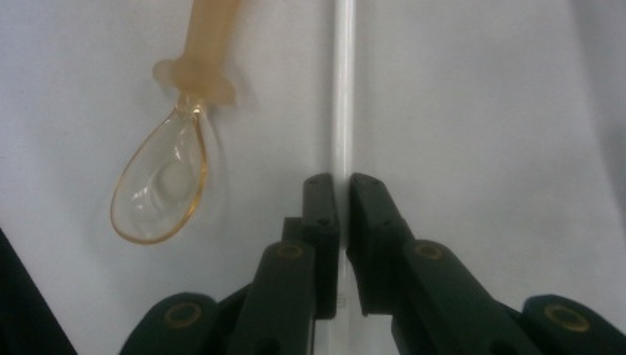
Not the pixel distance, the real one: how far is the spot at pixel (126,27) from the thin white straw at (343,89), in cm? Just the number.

7.7

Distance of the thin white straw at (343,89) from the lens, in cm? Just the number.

11.3

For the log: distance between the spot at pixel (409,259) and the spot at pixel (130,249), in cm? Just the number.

10.5

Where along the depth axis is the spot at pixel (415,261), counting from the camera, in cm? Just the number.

6.4

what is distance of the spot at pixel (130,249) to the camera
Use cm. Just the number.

12.1

